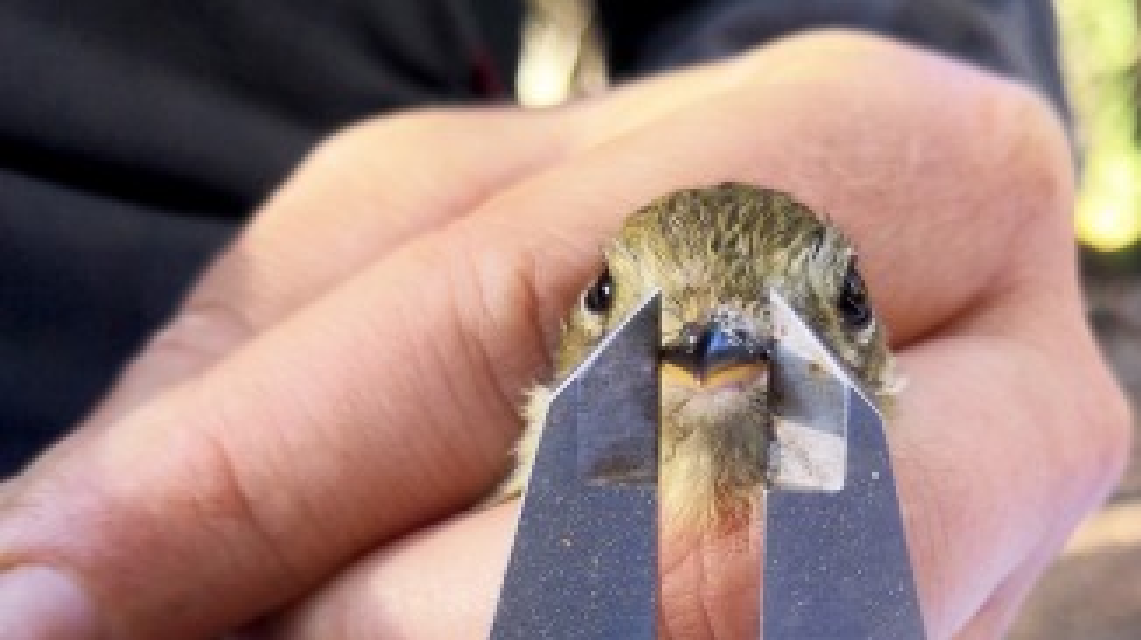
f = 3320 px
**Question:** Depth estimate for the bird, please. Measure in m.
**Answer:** 0.230 m

